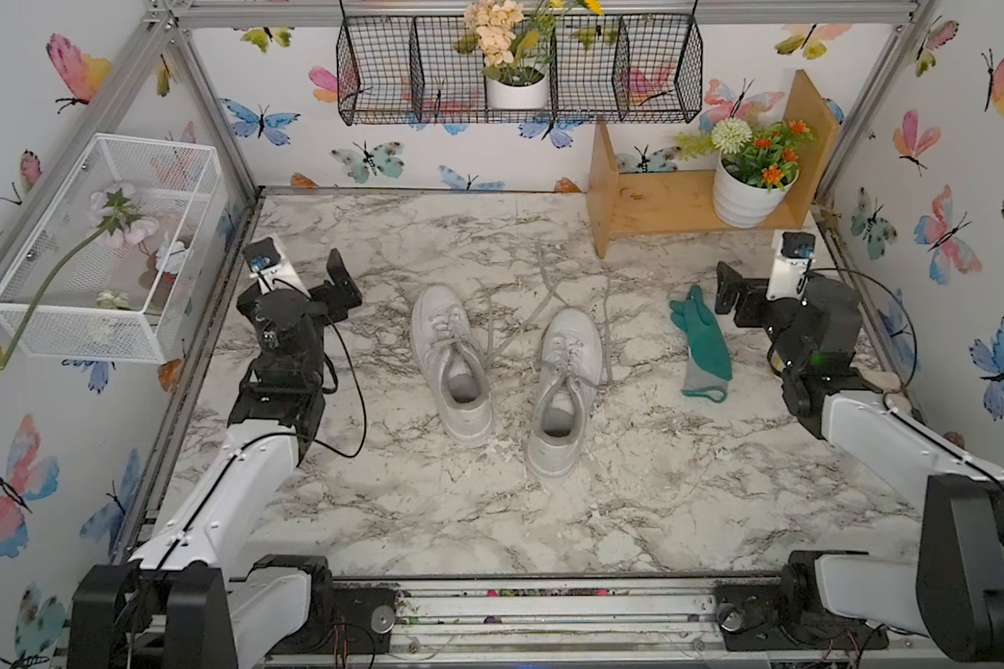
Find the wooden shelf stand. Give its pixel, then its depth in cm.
(624, 203), 113.0 cm
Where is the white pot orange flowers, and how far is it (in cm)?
(755, 165), 99.9 cm
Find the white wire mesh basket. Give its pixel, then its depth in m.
(146, 216), 0.766 m
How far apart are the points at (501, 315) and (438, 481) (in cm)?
29.5
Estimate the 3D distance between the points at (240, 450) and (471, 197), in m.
0.772
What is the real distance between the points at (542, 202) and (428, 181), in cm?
24.4
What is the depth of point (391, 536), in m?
0.821
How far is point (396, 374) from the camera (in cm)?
97.4
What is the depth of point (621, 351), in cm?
100.2
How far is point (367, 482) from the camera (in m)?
0.869
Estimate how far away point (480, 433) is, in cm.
87.2
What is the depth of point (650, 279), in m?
1.098
